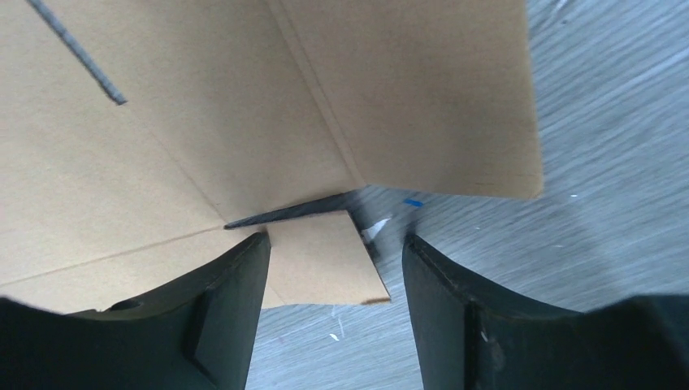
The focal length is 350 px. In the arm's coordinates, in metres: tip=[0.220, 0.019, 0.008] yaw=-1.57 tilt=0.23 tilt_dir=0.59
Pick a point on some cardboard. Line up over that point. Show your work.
Cardboard: pixel (305, 99)
Going straight down, the gripper lands at: (334, 237)
Gap right in the picture: about -0.009 m
Gap up in the picture: about 0.062 m
Picture right, in the arm's axes = (cos(yaw), sin(yaw)) = (cos(-1.57), sin(-1.57)) = (0.001, -1.000)
Picture up, in the arm's axes = (-sin(yaw), cos(yaw)) = (1.000, 0.001)
Move = gap right * picture right + gap up * picture up = -0.009 * (0.001, -1.000) + 0.062 * (1.000, 0.001) = (0.062, 0.009) m
New position = tip + move = (0.220, 0.019) + (0.062, 0.009) = (0.282, 0.028) m
Length of the move = sqrt(0.062^2 + 0.009^2) = 0.063 m
Lined up to begin with (within 0.02 m)? 0.063 >= 0.02, so no
